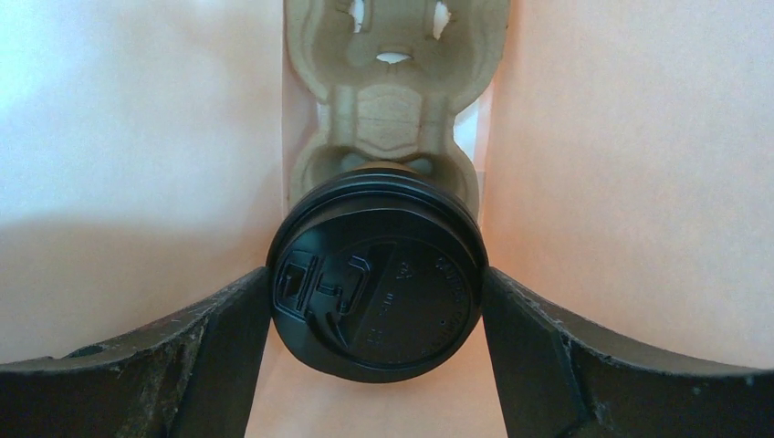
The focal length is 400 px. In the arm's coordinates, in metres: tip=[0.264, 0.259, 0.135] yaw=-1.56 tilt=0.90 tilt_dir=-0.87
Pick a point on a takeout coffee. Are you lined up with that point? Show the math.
Takeout coffee: at (376, 278)
Where the gripper would land if lowered vertically: (376, 276)
Error right in the picture ~ -0.008 m
Error up in the picture ~ 0.005 m
Picture right, in the arm's axes = (cos(yaw), sin(yaw)) = (cos(-1.56), sin(-1.56)) = (0.011, -1.000)
Picture up, in the arm's axes = (-sin(yaw), cos(yaw)) = (1.000, 0.011)
Move = error right * picture right + error up * picture up = -0.008 * (0.011, -1.000) + 0.005 * (1.000, 0.011) = (0.005, 0.008) m
Target = tip + move = (0.264, 0.259) + (0.005, 0.008) = (0.269, 0.267) m
Distance to move = sqrt(0.005**2 + 0.008**2) = 0.009 m
Lined up (within 0.02 m)? 0.009 < 0.02, so yes
